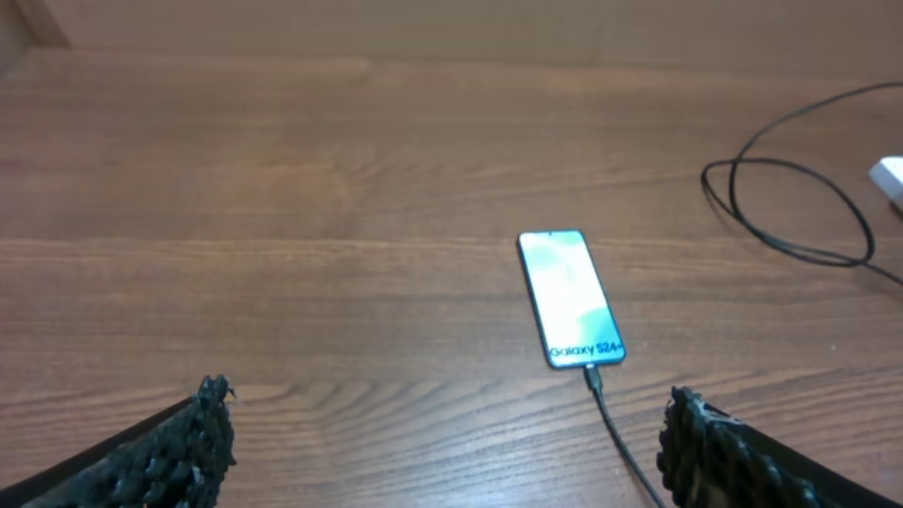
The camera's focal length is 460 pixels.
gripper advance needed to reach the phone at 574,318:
30.7 cm
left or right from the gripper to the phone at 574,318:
Right
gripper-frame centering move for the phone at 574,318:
12.0 cm right / 18.2 cm down
